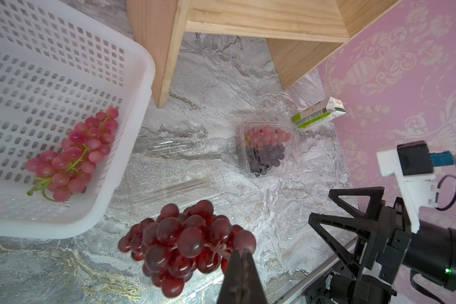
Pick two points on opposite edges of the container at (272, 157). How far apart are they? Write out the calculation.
True size ≈ 14.9 cm
Edges: (266, 121), (276, 179)
Size in pixels = √((276 - 266)² + (179 - 121)²) = 59 px
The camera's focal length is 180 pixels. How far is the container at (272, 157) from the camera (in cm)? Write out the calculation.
Depth = focal length × true size / size in pixels = 180 × 14.9 / 59 = 45.5 cm
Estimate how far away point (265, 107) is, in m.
0.53
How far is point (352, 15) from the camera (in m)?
0.38
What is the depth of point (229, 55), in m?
0.50
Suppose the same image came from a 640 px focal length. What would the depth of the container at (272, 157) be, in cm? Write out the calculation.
Depth = focal length × true size / size in pixels = 640 × 14.9 / 59 = 161.6 cm
